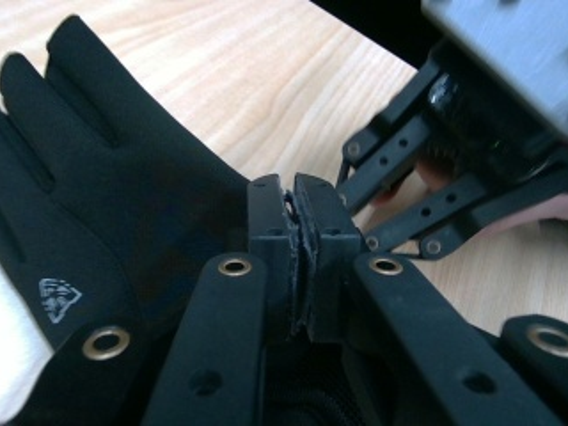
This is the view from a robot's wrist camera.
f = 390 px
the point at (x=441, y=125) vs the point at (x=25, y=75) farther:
The point at (x=25, y=75)
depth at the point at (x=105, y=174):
179 mm
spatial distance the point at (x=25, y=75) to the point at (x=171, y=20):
107 mm
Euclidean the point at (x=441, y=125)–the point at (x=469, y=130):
11 mm
